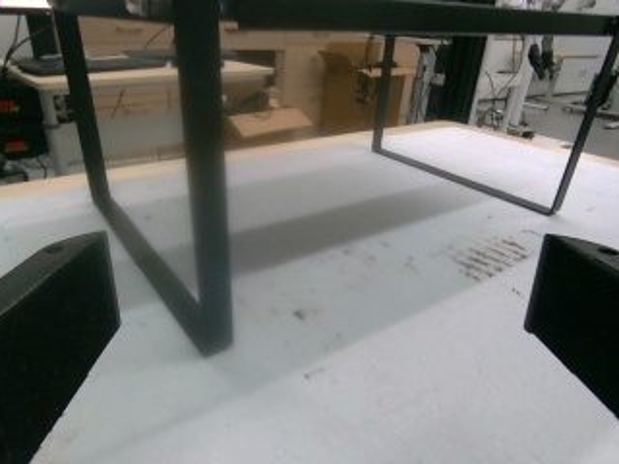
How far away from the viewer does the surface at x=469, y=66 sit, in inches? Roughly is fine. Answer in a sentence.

Measured from the camera, the surface at x=469, y=66 is 56 in away.

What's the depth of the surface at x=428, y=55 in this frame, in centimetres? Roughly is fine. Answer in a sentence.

The z-distance from the camera to the surface at x=428, y=55 is 246 cm.

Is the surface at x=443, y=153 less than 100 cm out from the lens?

Yes.

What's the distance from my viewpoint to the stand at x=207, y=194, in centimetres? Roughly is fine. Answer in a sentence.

The stand at x=207, y=194 sits 15 cm from the camera.

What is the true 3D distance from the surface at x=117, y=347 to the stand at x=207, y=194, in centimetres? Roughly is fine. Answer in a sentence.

The surface at x=117, y=347 and the stand at x=207, y=194 are 9 cm apart.

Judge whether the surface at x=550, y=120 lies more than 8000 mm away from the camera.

No.

